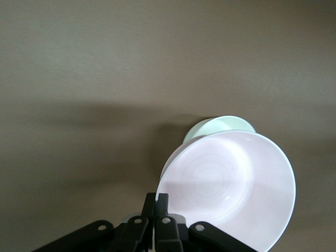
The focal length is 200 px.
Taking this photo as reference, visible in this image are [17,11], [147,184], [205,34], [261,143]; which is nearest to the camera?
[261,143]

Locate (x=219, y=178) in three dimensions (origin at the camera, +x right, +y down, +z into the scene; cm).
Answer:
(5.1, 5.1, 20.7)

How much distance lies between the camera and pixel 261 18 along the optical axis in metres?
0.301

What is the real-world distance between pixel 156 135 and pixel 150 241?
18.0 centimetres

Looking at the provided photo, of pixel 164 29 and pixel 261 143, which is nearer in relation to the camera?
pixel 261 143

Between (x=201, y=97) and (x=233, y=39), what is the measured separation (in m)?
0.096

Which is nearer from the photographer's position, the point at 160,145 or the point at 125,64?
the point at 125,64

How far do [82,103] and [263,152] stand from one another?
21.3cm

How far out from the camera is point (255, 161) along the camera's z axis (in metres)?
0.193

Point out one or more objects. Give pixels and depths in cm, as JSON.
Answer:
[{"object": "white bowl", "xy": [221, 127], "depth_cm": 30.1}]

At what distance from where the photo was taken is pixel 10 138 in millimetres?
240

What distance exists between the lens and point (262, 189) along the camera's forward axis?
193mm

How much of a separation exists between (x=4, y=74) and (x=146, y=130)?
0.175 meters

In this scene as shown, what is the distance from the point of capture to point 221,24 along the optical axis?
285 mm

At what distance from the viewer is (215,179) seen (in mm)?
207

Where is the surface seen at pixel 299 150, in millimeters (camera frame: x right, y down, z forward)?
(252, 43, 392)

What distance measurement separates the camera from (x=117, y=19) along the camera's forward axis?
0.245m

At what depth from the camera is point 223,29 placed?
288mm
